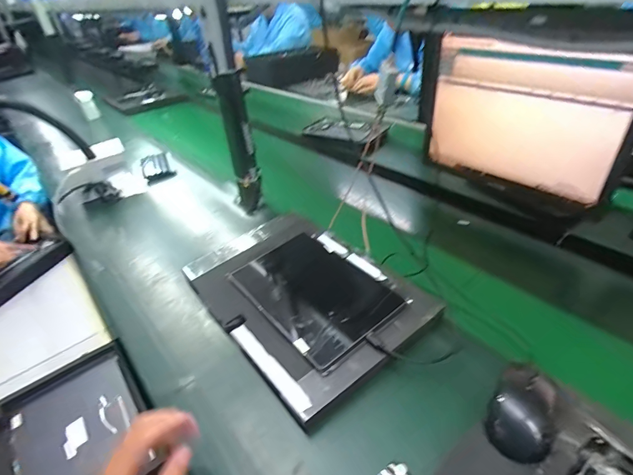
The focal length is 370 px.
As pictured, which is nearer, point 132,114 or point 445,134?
point 445,134

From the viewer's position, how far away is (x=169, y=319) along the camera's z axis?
617mm

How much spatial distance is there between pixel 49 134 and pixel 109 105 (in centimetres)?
26.0

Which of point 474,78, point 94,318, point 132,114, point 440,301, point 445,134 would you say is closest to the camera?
point 440,301

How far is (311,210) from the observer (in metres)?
1.513

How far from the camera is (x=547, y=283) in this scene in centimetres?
70.5

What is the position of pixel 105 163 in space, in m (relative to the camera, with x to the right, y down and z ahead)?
(-0.516, -0.182, 0.914)

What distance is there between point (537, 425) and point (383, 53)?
5.018 feet

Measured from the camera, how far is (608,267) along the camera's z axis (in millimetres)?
644

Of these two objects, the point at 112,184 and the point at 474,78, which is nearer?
the point at 474,78

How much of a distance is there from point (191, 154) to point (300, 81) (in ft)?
3.019

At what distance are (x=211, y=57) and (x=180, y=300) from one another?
0.451 meters

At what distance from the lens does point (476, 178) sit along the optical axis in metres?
0.784

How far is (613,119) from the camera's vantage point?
1.862 ft

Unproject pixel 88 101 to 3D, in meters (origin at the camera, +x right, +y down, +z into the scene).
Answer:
(-0.800, -0.476, 1.307)

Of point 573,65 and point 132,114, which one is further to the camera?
point 132,114

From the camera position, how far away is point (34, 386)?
0.628 metres

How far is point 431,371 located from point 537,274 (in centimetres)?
37.6

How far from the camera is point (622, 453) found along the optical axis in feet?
1.226

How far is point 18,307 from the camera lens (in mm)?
862

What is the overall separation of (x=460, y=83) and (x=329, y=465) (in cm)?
67.7

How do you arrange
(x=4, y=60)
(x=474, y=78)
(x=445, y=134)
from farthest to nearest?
(x=4, y=60) > (x=445, y=134) > (x=474, y=78)

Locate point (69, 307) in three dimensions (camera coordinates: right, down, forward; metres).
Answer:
(-0.584, 0.166, 0.883)
